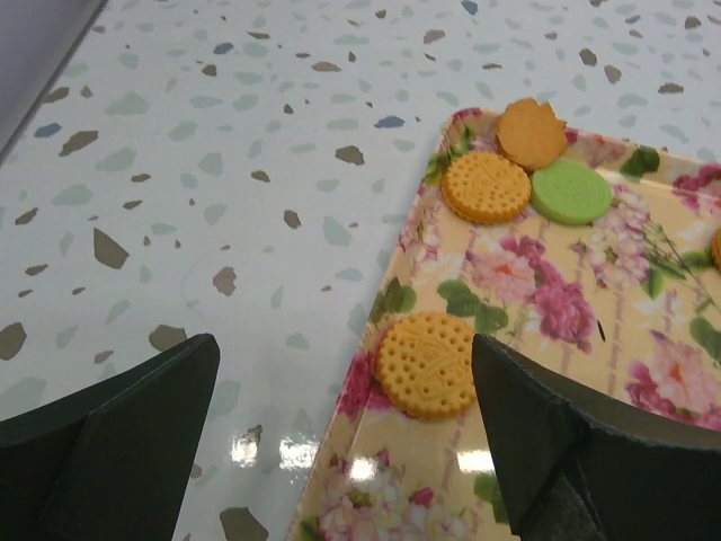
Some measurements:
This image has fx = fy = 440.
Query: From the camera, how far is point x=0, y=174 in inches?
Result: 10.4
Query: Tell me the distance from the viewpoint to point x=390, y=503. (Unit: inches)
Result: 6.8
Query: Which lies at a shorter distance from the camera: point x=89, y=254 or point x=227, y=30?
Result: point x=89, y=254
